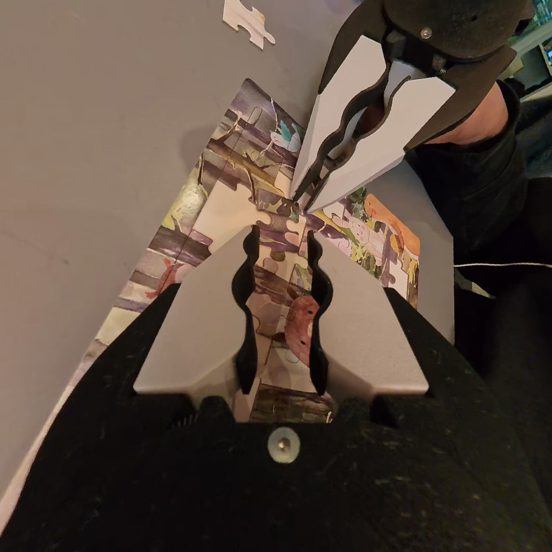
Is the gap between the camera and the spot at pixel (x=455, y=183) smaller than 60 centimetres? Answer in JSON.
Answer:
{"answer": true}
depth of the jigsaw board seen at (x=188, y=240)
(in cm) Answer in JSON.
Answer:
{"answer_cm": 13}
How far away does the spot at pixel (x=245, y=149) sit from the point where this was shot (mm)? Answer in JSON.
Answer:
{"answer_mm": 162}
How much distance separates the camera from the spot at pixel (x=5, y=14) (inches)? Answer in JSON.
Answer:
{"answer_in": 4}
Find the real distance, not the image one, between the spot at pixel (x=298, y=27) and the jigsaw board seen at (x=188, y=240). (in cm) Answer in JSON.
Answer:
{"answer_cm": 22}
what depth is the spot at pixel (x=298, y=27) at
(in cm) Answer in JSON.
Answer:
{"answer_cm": 22}
